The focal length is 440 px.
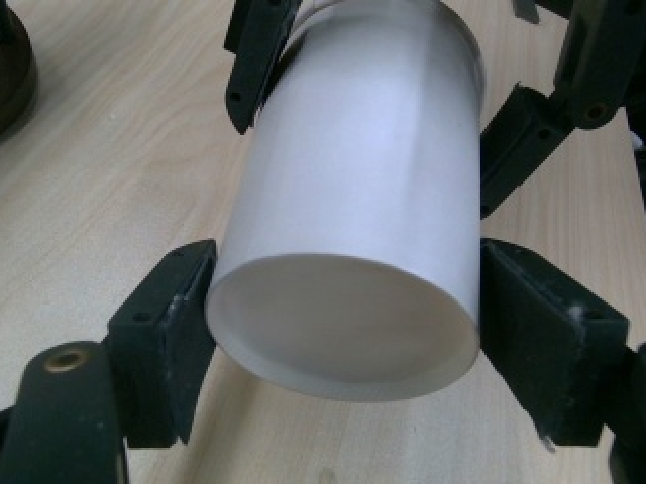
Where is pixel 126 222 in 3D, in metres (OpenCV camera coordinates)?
(-0.073, -0.007, 0.159)

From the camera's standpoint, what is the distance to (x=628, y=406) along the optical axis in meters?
0.065

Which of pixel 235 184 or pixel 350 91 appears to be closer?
pixel 350 91

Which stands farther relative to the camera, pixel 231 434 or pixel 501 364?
pixel 231 434

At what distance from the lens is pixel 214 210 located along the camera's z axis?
0.570 ft

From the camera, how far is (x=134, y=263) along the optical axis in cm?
15.2

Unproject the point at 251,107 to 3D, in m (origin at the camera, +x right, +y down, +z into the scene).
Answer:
(-0.019, -0.036, 0.117)

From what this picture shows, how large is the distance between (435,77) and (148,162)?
0.414 ft

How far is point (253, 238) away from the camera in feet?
0.236

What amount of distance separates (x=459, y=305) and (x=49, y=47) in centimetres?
20.9

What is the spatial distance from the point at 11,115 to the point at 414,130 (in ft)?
0.522

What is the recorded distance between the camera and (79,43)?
194 mm

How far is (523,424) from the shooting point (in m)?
0.169

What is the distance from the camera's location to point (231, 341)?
0.082 meters

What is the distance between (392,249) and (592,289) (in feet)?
0.644

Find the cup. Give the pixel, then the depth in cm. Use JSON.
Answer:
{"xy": [362, 182], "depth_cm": 7.2}

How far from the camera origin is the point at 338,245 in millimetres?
66

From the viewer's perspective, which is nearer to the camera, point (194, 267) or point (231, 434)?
point (194, 267)
